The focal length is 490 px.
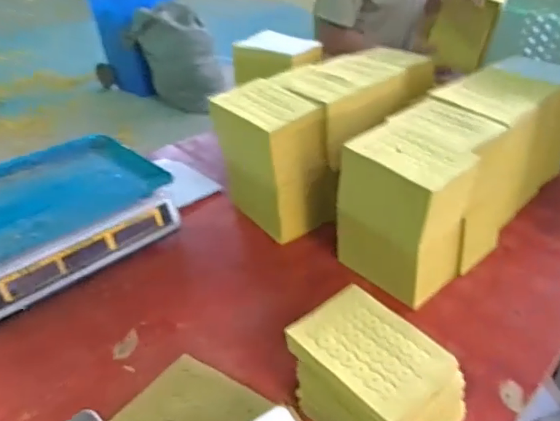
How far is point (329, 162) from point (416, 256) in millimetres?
259

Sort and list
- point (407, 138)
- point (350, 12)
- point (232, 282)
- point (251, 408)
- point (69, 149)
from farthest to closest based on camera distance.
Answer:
point (350, 12) > point (69, 149) > point (232, 282) > point (407, 138) > point (251, 408)

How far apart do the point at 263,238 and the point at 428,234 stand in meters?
0.333

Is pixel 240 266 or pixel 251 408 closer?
pixel 251 408

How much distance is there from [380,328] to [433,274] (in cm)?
18.4

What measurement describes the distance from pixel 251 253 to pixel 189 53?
2130 mm

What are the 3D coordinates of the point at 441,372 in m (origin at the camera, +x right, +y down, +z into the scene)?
(0.177, 0.178, 0.518)

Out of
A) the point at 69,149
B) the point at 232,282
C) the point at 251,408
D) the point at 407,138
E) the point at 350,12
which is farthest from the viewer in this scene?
the point at 350,12

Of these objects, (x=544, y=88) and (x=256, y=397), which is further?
(x=544, y=88)

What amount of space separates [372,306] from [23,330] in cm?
47.0

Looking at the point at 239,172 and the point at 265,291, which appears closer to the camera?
the point at 265,291

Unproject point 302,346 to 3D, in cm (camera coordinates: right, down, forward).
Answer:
(2.6, 15.3, 55.2)

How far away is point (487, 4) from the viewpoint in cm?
136.8

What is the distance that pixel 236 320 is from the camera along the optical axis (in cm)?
72.0

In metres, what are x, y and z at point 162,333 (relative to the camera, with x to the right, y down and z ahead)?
(-0.158, 0.170, 0.708)

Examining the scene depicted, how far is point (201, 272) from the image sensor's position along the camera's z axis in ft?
2.682

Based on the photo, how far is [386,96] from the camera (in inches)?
34.35

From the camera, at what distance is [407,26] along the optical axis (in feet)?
4.795

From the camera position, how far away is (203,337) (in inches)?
27.42

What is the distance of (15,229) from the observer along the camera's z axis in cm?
75.4

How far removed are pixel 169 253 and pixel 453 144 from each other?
0.500 m

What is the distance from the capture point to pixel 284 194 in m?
0.808

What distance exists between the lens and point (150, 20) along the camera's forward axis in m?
2.732
